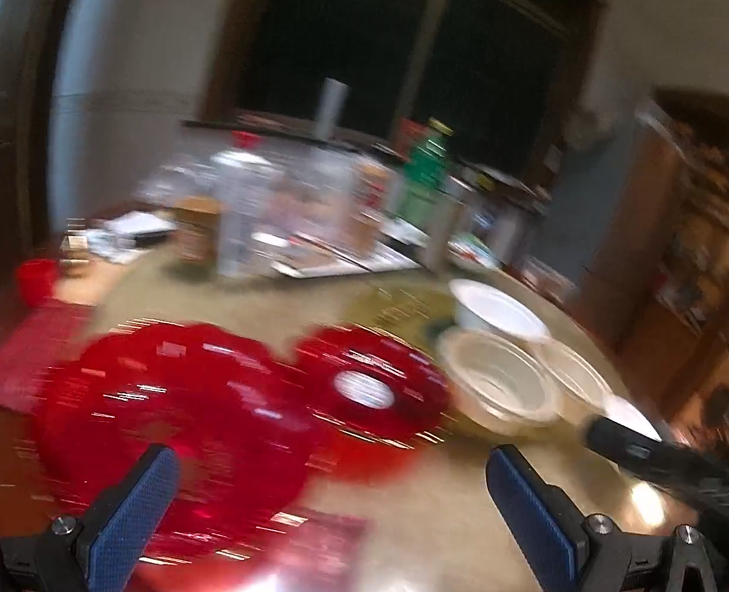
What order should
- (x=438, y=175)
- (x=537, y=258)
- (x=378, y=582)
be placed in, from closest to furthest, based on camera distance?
(x=378, y=582) → (x=438, y=175) → (x=537, y=258)

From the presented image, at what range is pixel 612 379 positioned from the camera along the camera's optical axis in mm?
638

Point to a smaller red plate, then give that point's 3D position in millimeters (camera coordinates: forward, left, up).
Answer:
(372, 388), at (350, -8, -89)

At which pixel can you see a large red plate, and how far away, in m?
(171, 412), 0.242 m

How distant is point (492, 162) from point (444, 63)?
625mm

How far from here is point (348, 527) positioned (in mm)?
239

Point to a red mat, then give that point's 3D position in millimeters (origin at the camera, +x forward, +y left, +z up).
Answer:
[34, 346], at (257, 333, -40)

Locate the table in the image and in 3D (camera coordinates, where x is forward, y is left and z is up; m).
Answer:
(257,301), at (0.482, 0.144, -0.007)

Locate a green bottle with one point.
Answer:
(424, 172)

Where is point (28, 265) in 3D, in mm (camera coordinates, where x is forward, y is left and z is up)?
(327, 432, 57)

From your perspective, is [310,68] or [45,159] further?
[310,68]

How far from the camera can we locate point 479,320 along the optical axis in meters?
0.462

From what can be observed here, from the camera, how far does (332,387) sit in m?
0.333

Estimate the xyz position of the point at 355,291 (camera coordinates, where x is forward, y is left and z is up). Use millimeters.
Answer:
(591, 14, 8)

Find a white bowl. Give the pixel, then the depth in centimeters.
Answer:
[497, 307], 56.0 centimeters

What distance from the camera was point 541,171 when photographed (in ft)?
6.005

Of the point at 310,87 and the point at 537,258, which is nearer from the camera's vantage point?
the point at 310,87

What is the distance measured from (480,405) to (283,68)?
5.589 feet

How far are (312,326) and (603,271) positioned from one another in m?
1.615

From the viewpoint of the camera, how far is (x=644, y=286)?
1.631 meters

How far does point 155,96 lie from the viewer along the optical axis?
1269 mm

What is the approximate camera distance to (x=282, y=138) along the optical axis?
153.3 cm

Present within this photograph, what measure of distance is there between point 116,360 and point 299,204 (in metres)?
0.385
